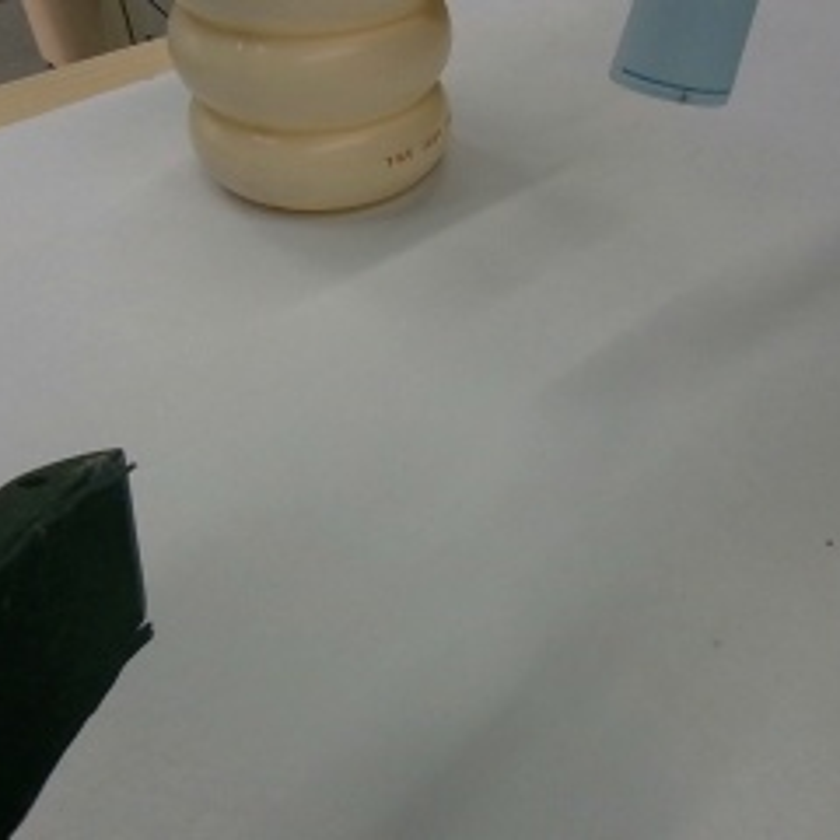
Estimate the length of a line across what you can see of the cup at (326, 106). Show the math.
Physical span ≈ 9.4 cm
Edge pixels: (190, 106), (446, 106)
Span in the image = 446 - 190 = 256 px
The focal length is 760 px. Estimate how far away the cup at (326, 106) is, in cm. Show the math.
Depth = focal length × physical span / span in the image = 760 × 9.4 / 256 = 27.9 cm
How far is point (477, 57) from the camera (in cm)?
39.3
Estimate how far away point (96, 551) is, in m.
0.078
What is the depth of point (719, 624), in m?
0.181
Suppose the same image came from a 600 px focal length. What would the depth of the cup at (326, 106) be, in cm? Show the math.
Depth = focal length × physical span / span in the image = 600 × 9.4 / 256 = 22.0 cm
